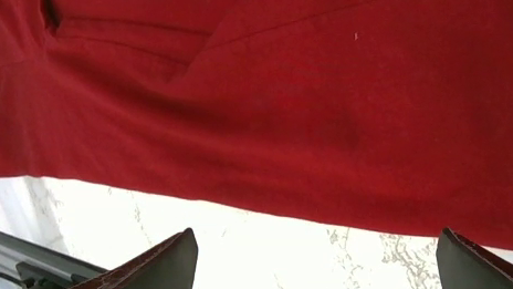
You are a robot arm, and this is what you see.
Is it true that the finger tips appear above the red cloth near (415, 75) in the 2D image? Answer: No.
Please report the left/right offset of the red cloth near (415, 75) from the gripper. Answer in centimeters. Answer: Roughly 4.5 centimeters to the right for the red cloth near (415, 75).
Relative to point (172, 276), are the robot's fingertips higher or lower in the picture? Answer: In the picture, the robot's fingertips appear higher than point (172, 276).
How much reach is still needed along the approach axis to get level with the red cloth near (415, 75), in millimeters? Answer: Approx. 83 millimeters.
